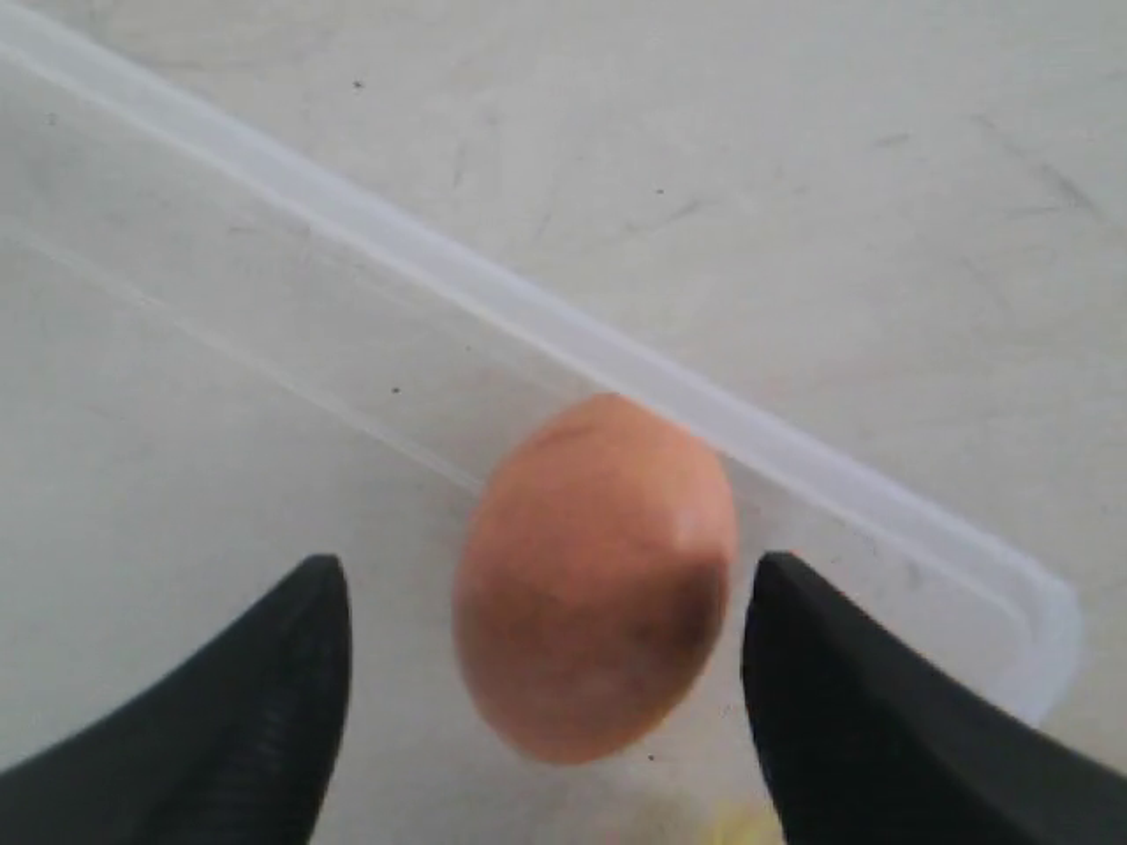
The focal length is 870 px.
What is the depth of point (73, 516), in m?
0.168
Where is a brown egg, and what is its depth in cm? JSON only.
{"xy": [592, 573], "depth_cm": 11.5}
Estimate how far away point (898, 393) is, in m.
0.150
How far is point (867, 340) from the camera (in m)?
0.150
